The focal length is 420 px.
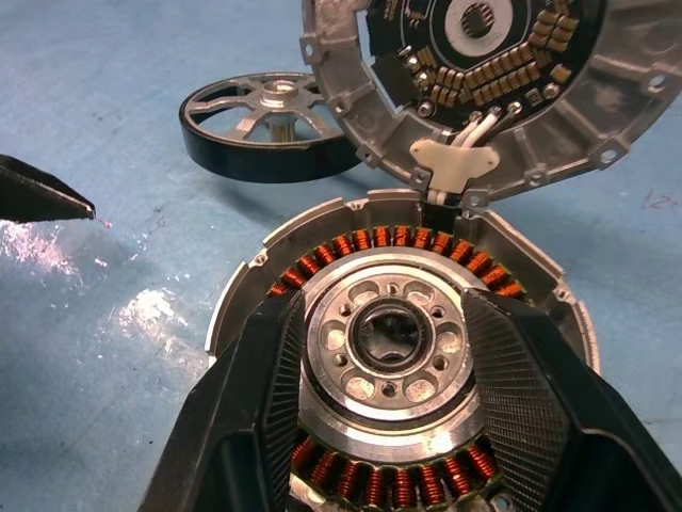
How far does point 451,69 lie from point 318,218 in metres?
0.06

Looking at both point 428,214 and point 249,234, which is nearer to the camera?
point 428,214

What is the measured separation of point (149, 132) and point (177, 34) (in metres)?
0.11

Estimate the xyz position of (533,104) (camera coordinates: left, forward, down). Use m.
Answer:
(-0.051, 0.108, -0.040)

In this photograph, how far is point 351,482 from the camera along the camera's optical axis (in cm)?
9.5

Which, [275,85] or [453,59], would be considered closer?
[453,59]

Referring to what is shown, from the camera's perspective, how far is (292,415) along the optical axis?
8.6 cm

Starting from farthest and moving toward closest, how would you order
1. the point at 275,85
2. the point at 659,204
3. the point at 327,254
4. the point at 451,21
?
the point at 275,85 → the point at 659,204 → the point at 327,254 → the point at 451,21

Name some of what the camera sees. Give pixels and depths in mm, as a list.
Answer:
- motor housing (321,268): 128 mm

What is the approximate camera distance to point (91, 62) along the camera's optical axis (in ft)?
0.96

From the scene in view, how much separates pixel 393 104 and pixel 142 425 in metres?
0.13

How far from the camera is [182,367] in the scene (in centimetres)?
14.8

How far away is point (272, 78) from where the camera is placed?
0.653 ft

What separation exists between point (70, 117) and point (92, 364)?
175mm

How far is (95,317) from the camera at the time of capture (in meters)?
0.17

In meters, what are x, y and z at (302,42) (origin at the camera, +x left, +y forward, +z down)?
(0.009, 0.118, -0.060)

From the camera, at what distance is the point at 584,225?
0.16 m

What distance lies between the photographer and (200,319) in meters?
0.16
